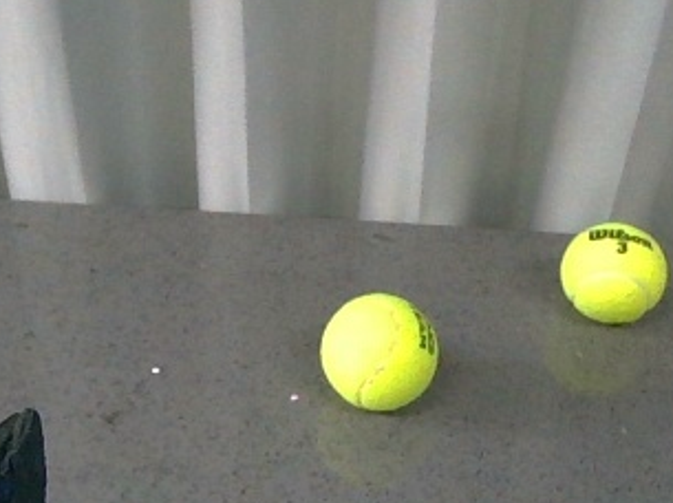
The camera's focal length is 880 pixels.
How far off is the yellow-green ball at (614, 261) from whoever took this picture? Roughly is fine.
~57 cm
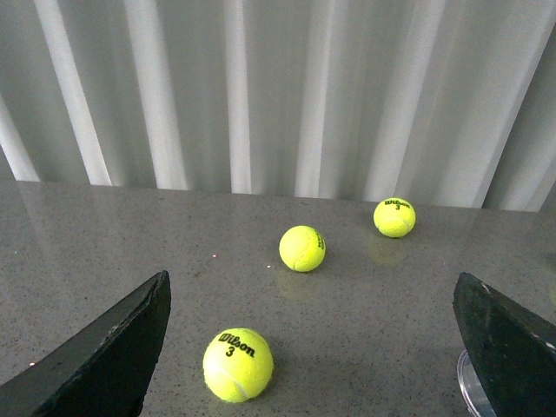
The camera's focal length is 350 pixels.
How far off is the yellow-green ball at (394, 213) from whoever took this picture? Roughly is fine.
~57 cm
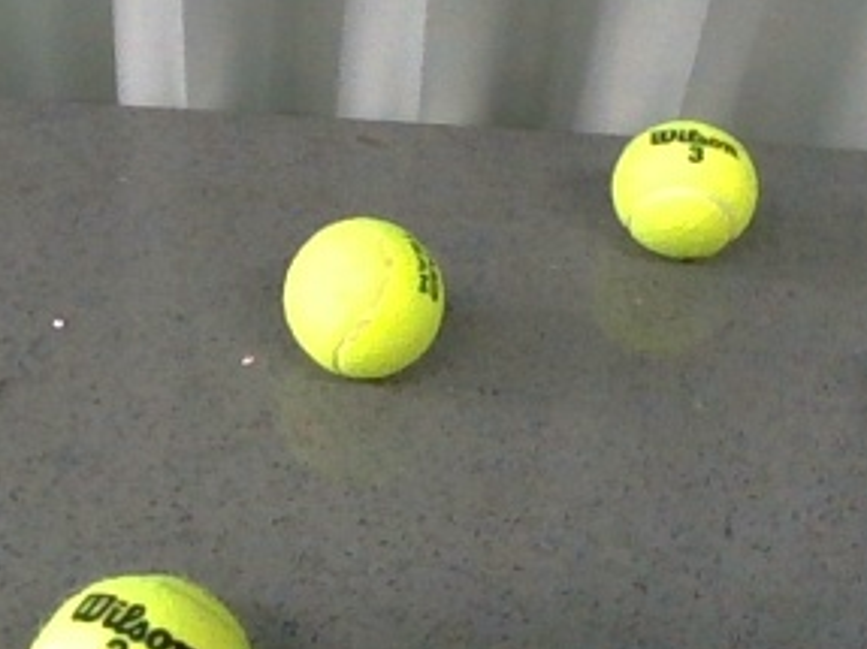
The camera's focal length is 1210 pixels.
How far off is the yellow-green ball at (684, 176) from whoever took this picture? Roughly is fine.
~57 cm
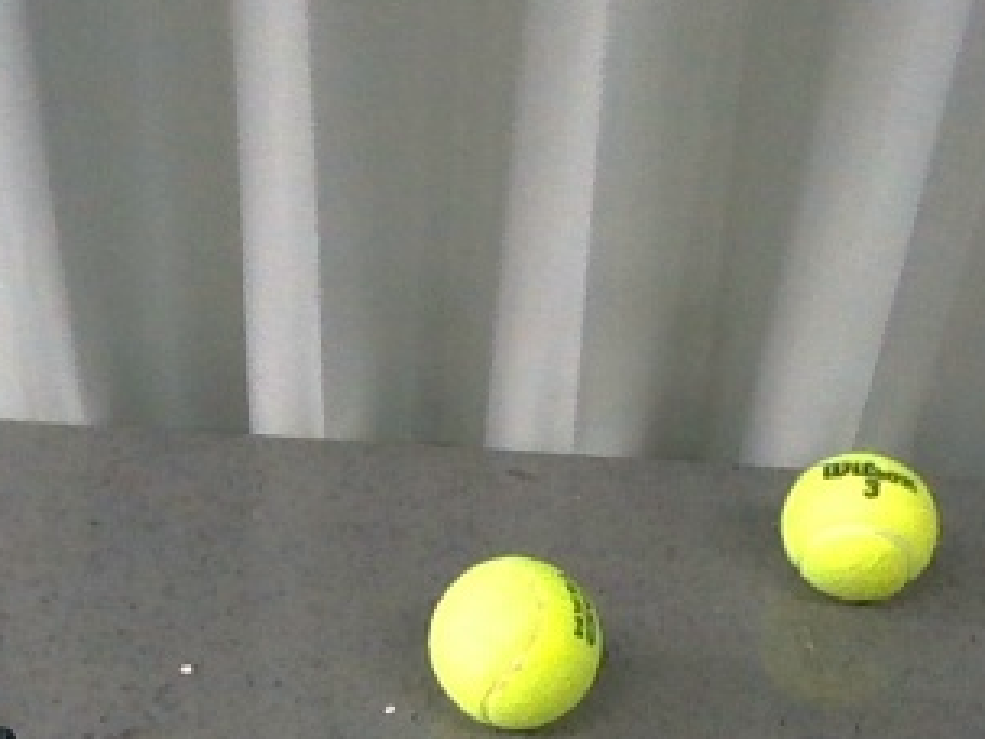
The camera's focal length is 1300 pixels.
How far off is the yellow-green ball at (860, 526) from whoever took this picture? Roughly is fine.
~57 cm
